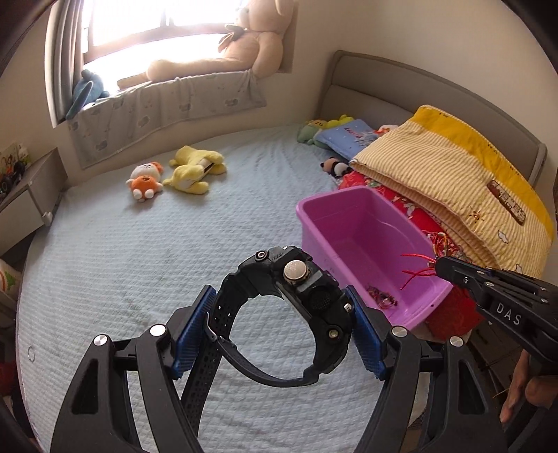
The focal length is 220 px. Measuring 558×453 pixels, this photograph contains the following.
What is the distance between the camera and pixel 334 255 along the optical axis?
0.38 meters

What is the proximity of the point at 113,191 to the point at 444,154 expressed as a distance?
1.27 m

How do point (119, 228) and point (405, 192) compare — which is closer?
point (405, 192)

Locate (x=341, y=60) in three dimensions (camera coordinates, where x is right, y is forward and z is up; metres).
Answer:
(0.440, 1.103, 1.222)

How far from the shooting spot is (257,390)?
0.34m

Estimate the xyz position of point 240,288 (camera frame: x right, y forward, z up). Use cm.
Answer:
(-1.9, 10.3, -2.8)

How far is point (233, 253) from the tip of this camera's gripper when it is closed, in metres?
0.48

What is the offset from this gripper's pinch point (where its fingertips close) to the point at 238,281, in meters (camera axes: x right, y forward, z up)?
(-0.020, -0.029, 0.011)

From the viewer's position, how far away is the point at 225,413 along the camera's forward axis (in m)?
0.30

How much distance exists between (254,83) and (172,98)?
1.579 ft

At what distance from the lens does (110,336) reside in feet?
1.18

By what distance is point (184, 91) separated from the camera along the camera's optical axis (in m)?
0.88

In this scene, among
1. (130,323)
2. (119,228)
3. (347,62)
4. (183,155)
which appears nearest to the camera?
(130,323)

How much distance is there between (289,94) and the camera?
48.65 inches

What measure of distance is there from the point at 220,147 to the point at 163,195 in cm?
46.3

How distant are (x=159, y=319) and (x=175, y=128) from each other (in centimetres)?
101.6

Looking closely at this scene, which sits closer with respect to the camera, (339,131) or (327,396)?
(327,396)

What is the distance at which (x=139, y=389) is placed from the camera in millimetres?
294

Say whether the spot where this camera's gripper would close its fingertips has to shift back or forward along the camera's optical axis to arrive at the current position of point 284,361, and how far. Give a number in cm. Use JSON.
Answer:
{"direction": "forward", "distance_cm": 26.4}

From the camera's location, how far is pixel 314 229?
42.8cm

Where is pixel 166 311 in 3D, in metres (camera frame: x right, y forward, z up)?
(-0.273, 0.444, -0.189)

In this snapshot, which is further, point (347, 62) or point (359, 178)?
point (347, 62)

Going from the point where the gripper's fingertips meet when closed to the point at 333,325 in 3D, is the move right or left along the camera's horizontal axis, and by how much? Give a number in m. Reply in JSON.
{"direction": "right", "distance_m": 0.021}

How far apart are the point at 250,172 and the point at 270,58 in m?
0.74

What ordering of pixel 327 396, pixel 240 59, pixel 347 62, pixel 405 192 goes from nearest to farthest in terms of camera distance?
pixel 327 396, pixel 405 192, pixel 240 59, pixel 347 62

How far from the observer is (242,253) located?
1.948ft

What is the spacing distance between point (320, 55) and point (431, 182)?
1345 millimetres
